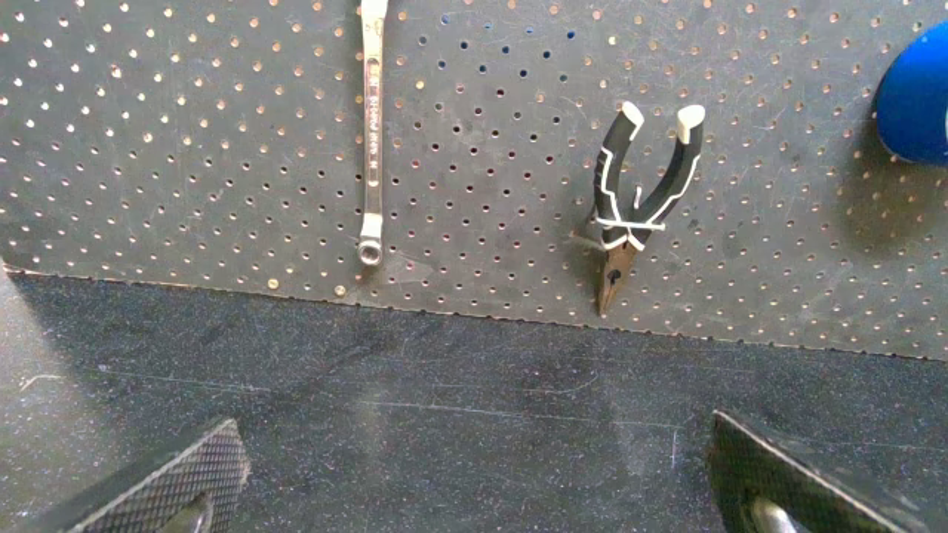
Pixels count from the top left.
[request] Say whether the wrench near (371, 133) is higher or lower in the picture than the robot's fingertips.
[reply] higher
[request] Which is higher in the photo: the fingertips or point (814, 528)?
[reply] the fingertips
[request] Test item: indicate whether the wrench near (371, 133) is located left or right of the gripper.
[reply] left
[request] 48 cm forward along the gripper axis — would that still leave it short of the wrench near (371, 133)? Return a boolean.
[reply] false
